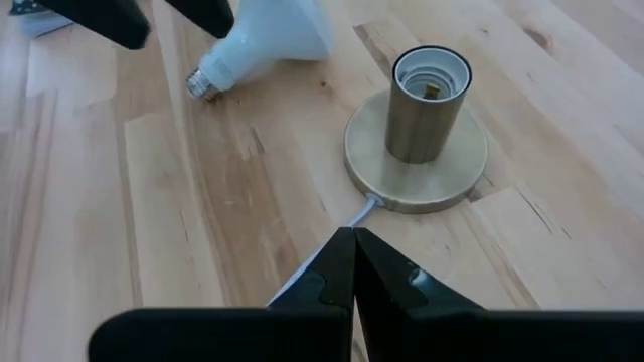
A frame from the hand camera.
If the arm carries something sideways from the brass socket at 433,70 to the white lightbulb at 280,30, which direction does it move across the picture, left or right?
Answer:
Left
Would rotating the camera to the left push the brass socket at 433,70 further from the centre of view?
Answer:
Yes
